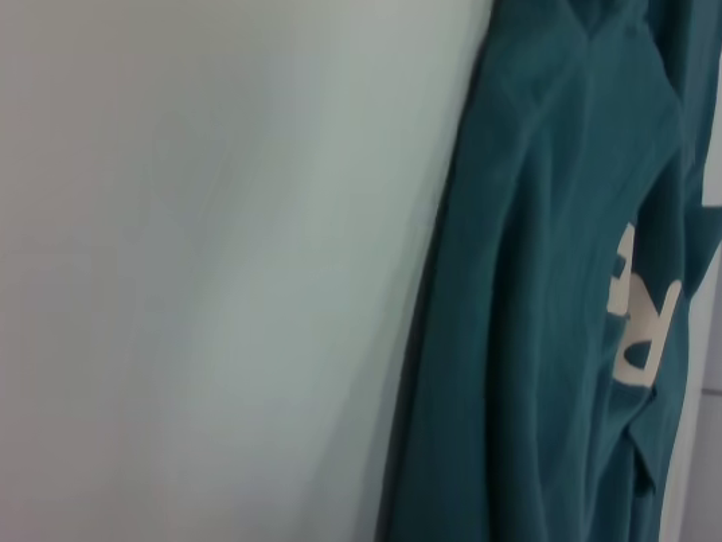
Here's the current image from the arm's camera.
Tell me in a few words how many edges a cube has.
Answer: Twelve edges
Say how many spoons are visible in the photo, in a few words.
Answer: None
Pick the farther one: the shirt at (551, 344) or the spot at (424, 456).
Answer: the shirt at (551, 344)
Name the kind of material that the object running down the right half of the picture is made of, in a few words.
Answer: Fabric
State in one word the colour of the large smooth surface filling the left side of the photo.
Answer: White
